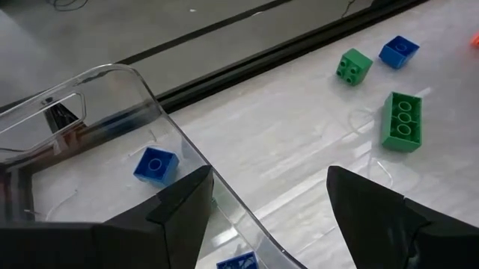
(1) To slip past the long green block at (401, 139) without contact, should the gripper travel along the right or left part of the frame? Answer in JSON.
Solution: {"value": "left"}
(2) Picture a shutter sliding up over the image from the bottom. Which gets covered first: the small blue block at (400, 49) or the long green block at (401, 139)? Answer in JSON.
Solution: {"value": "the long green block"}
